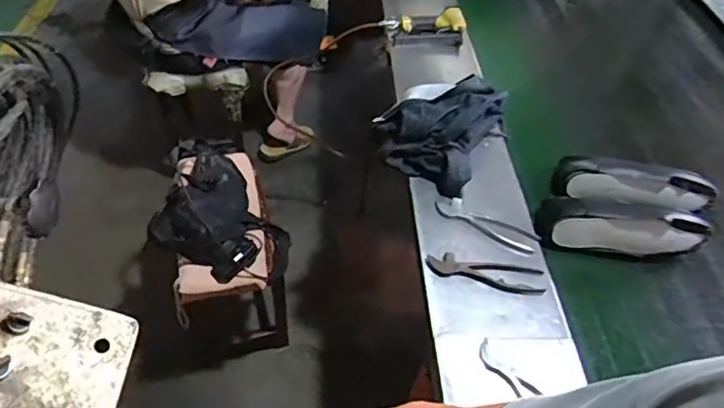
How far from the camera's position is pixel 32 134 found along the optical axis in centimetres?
79.2

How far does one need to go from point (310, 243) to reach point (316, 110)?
797 mm

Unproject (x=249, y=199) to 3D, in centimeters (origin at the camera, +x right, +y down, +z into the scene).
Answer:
(-29.2, -1.3, 137.5)

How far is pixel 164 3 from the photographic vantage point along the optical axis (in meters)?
1.438

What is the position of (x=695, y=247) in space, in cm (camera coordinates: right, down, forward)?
(61.7, 8.0, 106.0)

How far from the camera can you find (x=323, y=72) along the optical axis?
235.9 cm

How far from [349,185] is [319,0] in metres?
1.113

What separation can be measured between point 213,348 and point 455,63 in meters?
1.012

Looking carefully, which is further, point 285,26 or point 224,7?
point 285,26

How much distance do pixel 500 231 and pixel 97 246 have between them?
1423 mm

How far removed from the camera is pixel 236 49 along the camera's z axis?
65.25 inches

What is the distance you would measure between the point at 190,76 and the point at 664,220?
4.273 ft

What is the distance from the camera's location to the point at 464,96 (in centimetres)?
111.5

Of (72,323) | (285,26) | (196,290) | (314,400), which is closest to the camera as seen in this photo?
(72,323)

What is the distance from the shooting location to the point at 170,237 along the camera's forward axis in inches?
47.30

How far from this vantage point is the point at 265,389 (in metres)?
1.477

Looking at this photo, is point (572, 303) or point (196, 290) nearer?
point (572, 303)

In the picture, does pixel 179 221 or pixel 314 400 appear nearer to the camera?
pixel 179 221

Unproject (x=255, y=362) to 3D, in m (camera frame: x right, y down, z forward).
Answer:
(-0.295, 0.434, 1.491)

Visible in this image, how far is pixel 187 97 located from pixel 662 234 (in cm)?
152.3

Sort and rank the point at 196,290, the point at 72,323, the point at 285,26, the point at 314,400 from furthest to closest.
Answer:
the point at 285,26, the point at 314,400, the point at 196,290, the point at 72,323

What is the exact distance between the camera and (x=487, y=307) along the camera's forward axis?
3.067ft

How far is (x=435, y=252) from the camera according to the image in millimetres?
993
